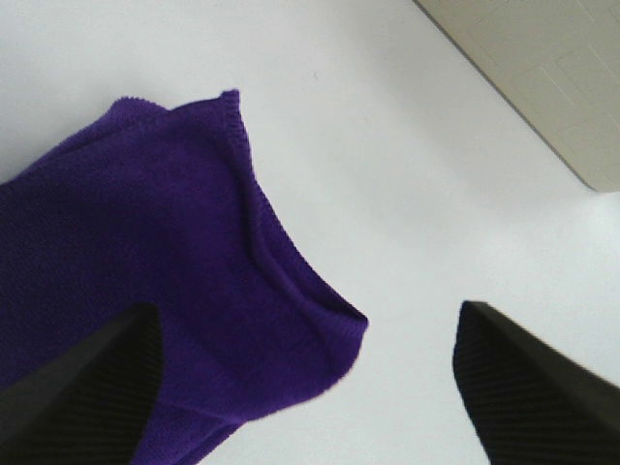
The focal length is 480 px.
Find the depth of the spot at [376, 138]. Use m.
0.285 metres

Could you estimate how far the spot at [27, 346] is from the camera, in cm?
17.7 centimetres

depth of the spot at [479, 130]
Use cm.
32.8 centimetres

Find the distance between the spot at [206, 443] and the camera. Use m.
0.201 metres

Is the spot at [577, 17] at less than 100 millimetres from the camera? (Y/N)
N

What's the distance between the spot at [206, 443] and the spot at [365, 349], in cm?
9.0 centimetres

